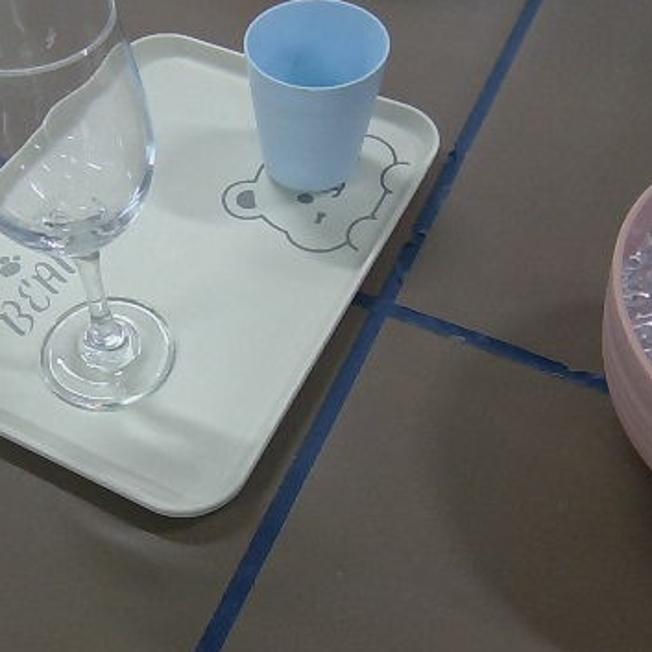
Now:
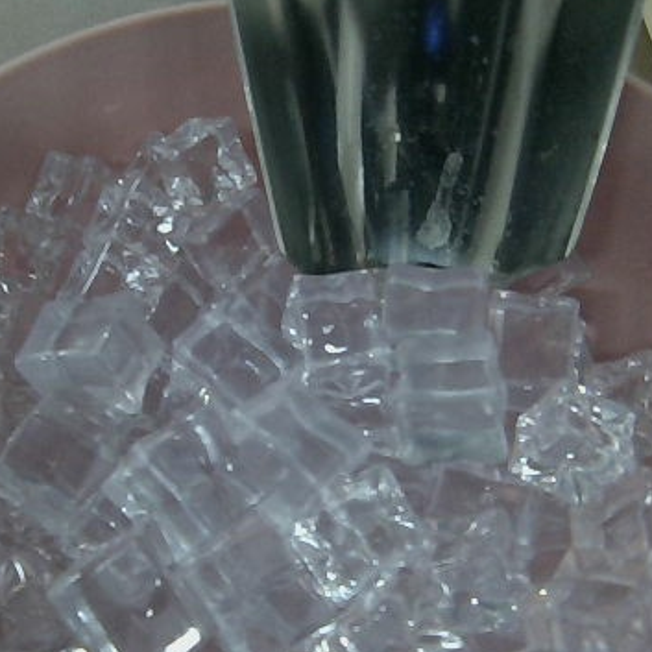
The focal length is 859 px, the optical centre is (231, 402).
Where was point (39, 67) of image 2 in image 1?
out of view
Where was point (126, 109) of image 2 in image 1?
out of view
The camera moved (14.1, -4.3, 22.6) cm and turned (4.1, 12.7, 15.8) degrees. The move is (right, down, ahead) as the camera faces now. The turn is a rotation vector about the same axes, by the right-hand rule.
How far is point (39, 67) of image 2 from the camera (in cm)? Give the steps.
Match in image 1: out of view, so can't triangulate
Estimated depth ≈ 21.0 cm
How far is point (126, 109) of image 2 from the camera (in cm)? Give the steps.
Match in image 1: out of view, so can't triangulate
Estimated depth ≈ 22.6 cm
